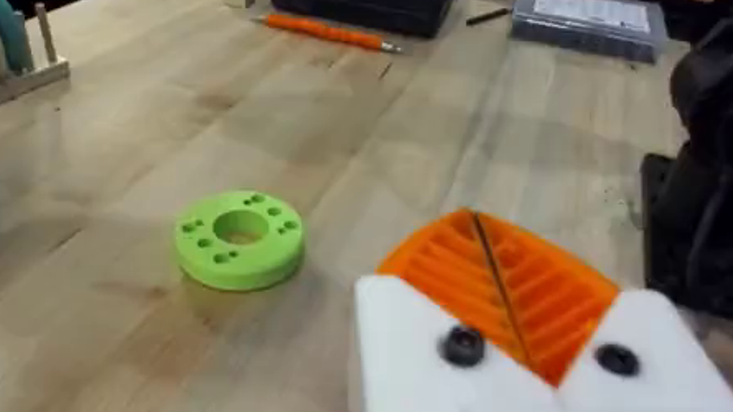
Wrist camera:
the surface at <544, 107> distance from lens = 0.652m
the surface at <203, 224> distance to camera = 0.406m
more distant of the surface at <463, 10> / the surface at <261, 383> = the surface at <463, 10>
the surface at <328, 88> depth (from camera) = 0.639m
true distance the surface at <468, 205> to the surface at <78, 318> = 0.300m
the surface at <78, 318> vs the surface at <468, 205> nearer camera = the surface at <78, 318>
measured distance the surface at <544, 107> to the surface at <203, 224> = 0.407m
